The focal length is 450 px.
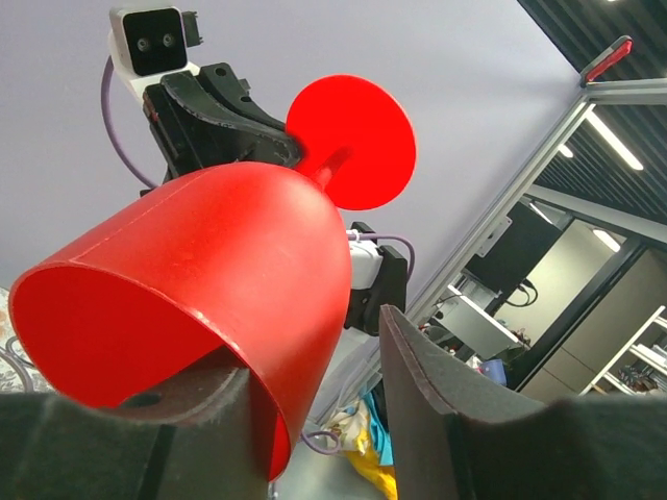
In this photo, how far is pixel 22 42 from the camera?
72.1 centimetres

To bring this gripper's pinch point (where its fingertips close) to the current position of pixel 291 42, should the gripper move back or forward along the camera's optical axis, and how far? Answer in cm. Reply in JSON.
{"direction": "forward", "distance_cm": 61.9}

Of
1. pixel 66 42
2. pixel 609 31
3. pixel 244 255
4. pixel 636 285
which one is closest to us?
pixel 244 255

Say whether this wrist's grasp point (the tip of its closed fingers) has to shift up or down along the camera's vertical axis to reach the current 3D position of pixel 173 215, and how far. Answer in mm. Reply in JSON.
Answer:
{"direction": "up", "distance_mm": 29}

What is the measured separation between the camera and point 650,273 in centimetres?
434.6

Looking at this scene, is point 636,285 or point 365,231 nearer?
point 365,231

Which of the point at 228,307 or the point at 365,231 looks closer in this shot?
the point at 228,307

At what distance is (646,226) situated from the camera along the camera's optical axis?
4517 millimetres

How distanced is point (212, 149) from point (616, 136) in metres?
4.424

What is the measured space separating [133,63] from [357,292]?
0.357 metres

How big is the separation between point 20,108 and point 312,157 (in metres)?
0.738

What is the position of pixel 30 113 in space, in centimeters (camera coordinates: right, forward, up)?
(-50.8, 75.4, 23.0)

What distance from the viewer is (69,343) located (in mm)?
131

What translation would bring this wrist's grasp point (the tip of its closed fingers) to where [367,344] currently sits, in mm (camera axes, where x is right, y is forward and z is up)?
(76, 849, -190)

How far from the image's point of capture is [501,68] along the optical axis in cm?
85.8

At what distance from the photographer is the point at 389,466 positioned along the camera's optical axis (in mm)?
918

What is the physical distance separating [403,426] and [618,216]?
5702 millimetres

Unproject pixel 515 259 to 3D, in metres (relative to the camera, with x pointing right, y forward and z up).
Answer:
(0.445, 1.086, -0.024)

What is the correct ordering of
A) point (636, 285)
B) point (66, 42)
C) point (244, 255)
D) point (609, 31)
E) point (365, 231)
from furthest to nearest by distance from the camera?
point (636, 285)
point (609, 31)
point (66, 42)
point (365, 231)
point (244, 255)

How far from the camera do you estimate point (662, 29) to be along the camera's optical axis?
7.852 ft

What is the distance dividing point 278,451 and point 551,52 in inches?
38.50

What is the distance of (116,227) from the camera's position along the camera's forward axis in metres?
0.114

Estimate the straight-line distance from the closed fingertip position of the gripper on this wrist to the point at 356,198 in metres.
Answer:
0.113

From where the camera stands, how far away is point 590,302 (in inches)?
185.01

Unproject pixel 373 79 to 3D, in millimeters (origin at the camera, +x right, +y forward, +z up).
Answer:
(73, 816, 310)

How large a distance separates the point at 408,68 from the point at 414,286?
0.446 m

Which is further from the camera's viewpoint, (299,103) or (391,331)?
(299,103)
